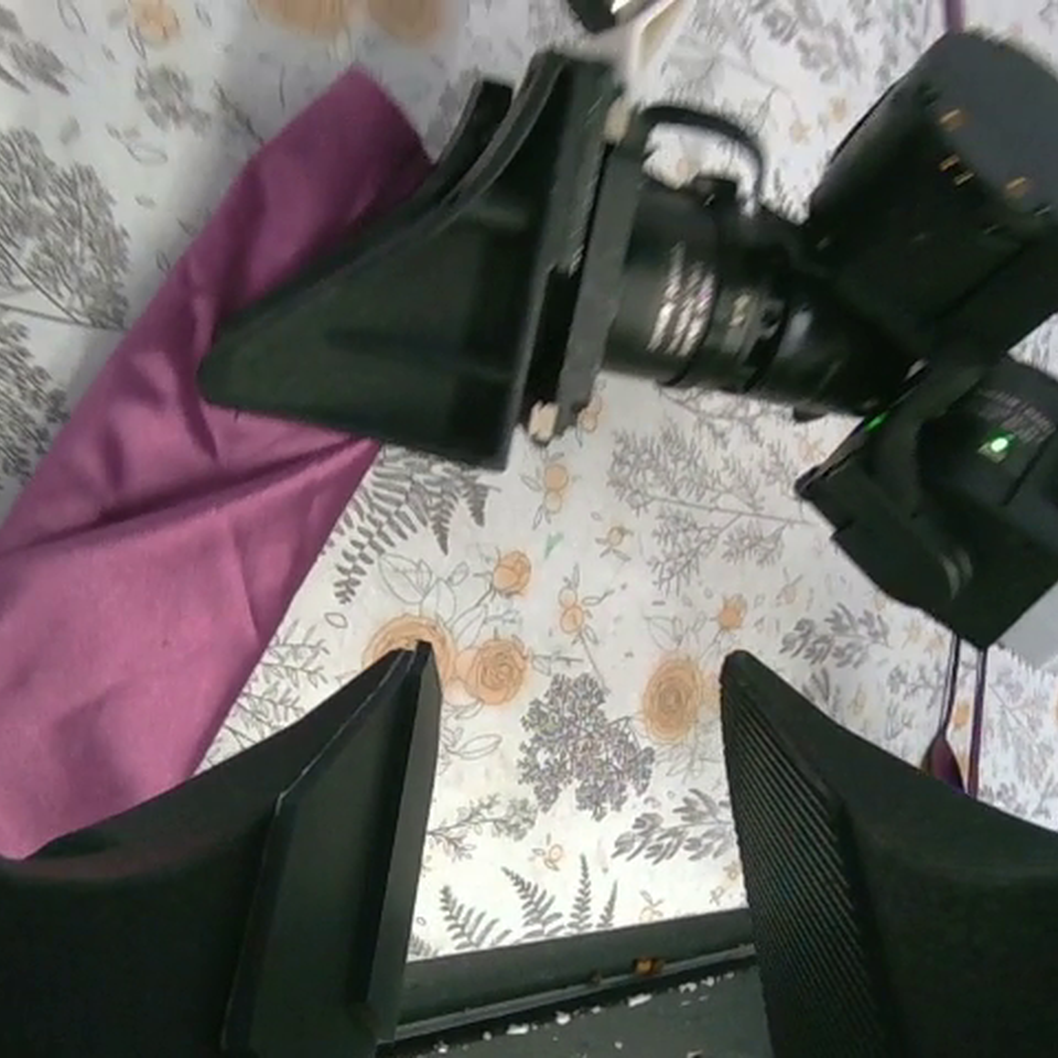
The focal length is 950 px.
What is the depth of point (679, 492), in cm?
44.2
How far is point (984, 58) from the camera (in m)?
0.226
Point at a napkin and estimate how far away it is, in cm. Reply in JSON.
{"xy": [124, 530], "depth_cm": 26.9}
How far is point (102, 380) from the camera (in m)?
0.266
